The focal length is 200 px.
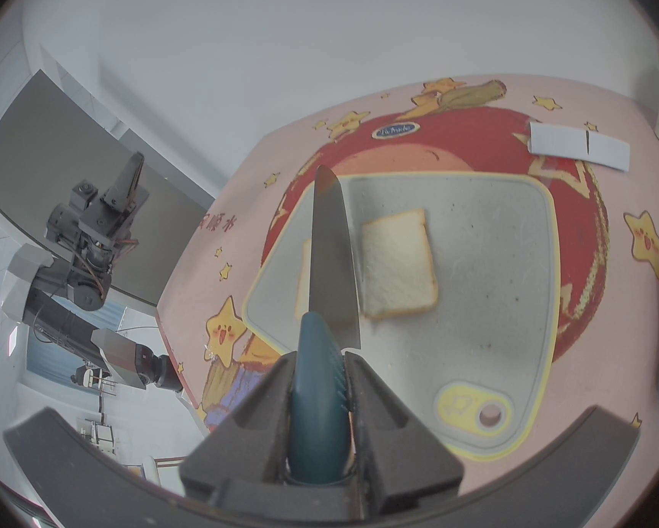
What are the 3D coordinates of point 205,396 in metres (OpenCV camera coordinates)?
(-0.144, 0.158, 0.185)

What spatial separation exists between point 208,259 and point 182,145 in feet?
2.734

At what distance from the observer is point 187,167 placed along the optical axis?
0.906 m

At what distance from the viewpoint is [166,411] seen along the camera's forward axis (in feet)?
1.345

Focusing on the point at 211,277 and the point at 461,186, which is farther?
the point at 211,277

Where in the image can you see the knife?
[332, 267]

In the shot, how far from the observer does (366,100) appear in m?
0.309

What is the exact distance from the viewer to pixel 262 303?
19.9cm

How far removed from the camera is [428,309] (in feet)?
0.393

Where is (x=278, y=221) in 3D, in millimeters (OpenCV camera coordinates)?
(-67, -56, 254)

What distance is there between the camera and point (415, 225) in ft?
0.449

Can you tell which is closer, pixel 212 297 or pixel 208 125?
pixel 212 297

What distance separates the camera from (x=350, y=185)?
8.33 inches

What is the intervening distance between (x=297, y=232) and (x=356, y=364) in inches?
6.56

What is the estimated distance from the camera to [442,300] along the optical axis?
0.387ft

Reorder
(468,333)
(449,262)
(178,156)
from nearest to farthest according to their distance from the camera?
(468,333)
(449,262)
(178,156)

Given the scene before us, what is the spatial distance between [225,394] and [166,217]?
817 mm

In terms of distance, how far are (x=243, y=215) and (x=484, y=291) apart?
1.116ft
